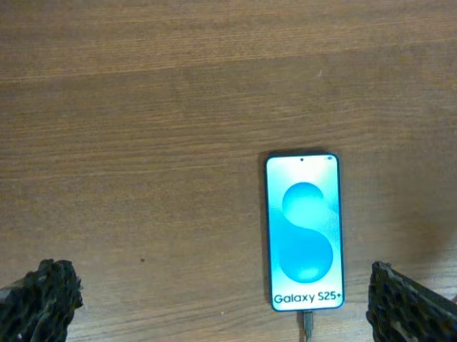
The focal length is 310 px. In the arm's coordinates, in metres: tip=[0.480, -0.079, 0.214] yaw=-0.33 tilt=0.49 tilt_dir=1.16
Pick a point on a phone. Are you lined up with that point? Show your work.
Phone: at (301, 176)
Where the gripper would land: (218, 211)
Offset right in the picture ~ 0.082 m
Offset up in the picture ~ 0.038 m
Picture right, in the arm's axes = (cos(yaw), sin(yaw)) = (cos(-0.33), sin(-0.33)) = (0.946, -0.324)
Picture up, in the arm's axes = (-sin(yaw), cos(yaw)) = (0.324, 0.946)
Move = offset right * picture right + offset up * picture up = 0.082 * (0.946, -0.324) + 0.038 * (0.324, 0.946) = (0.090, 0.009) m
New position = tip + move = (0.480, -0.079) + (0.090, 0.009) = (0.570, -0.070) m
Length of the move = sqrt(0.090**2 + 0.009**2) = 0.090 m
Lined up (within 0.02 m)? 0.090 >= 0.02, so no
